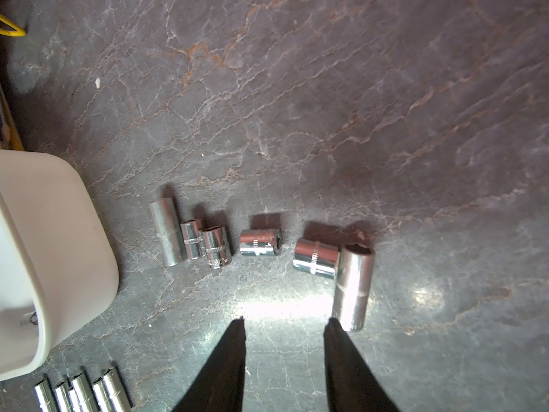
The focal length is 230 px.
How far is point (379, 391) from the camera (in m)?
0.06
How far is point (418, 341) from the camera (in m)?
0.14
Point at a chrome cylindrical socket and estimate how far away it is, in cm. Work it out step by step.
Pixel: (352, 278)
Edges: (335, 284), (369, 290)
Span in the image = sqrt((369 - 335)^2 + (290 - 284)^2) = 35 px
Physical span: about 1.9 cm
Distance = focal length * physical span / span in the image = 230 * 1.9 / 35 = 12.5 cm
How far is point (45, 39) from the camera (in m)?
0.20
